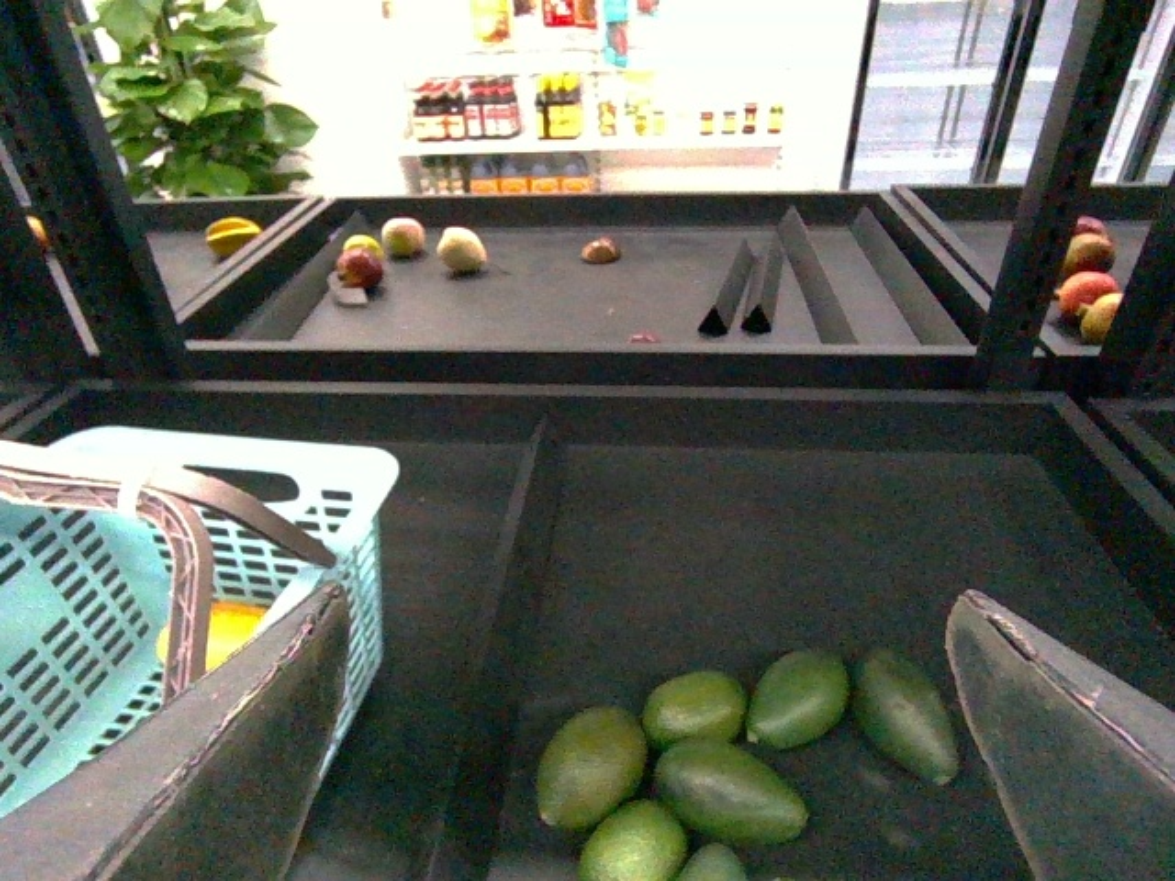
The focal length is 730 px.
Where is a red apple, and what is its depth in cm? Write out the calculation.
Location: (360, 270)
Endpoints: (336, 267), (382, 267)
Size in pixels = 382 − 336 = 46 px
Physical size ≈ 7.8 cm
Depth = focal length × physical size ÷ size in pixels = 730 × 7.8 ÷ 46 = 123.8 cm
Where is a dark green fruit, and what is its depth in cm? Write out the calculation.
Location: (720, 790)
Endpoints: (659, 760), (800, 830)
Size in pixels = √((800 − 659)² + (830 − 760)²) = 157 px
Physical size ≈ 9.7 cm
Depth = focal length × physical size ÷ size in pixels = 730 × 9.7 ÷ 157 = 45.1 cm
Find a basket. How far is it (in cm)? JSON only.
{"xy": [83, 573], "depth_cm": 55.4}
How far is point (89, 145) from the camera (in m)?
0.786
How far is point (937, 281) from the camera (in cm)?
111.8
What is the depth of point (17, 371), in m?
0.909
